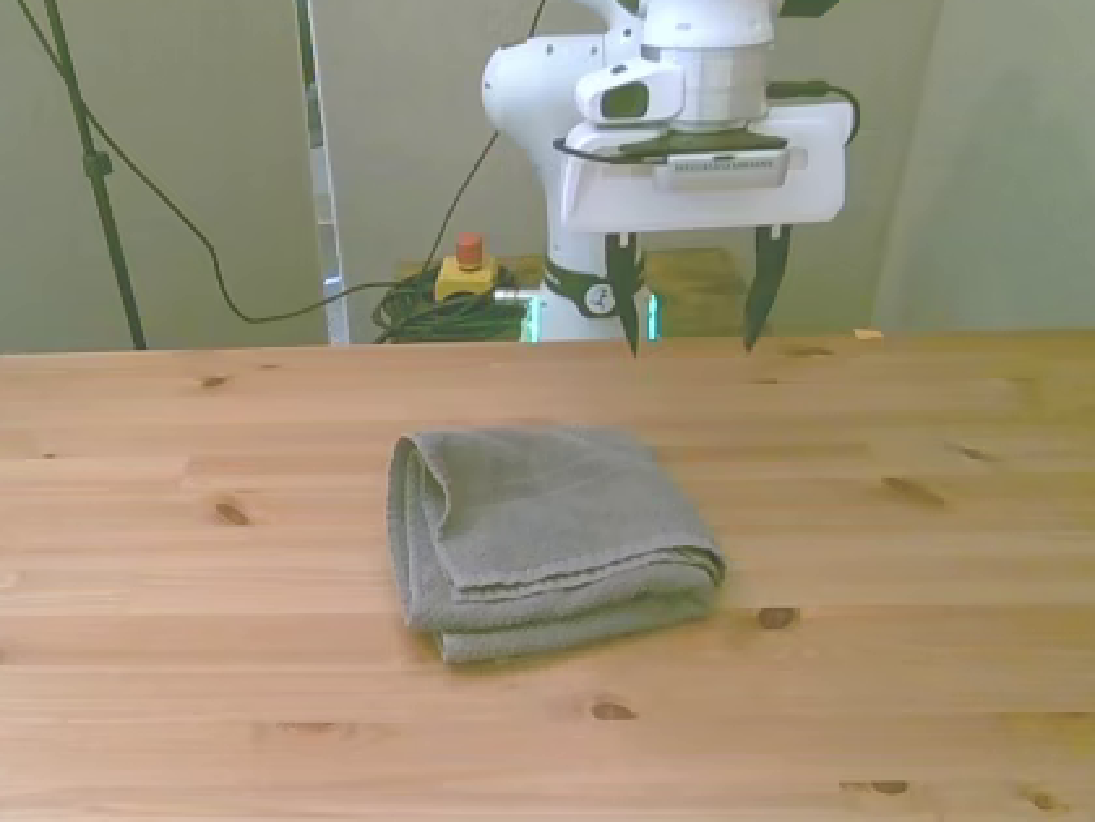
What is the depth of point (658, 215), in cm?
72.2
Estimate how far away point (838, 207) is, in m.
0.72
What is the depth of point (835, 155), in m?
0.70
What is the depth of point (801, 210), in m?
0.72
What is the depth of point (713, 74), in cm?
65.3
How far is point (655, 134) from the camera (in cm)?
68.7
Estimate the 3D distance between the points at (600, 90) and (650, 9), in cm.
5.8
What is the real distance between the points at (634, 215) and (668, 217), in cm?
2.4
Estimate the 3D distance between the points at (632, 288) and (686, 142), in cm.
11.3
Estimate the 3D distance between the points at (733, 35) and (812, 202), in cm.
13.5
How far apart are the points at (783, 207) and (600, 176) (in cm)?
12.9
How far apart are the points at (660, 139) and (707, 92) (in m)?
0.05
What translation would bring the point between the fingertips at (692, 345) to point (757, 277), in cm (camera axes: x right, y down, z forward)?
3.8, -4.6, -3.7
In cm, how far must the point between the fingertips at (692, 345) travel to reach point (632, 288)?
7.2
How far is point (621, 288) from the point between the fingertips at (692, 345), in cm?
7.7
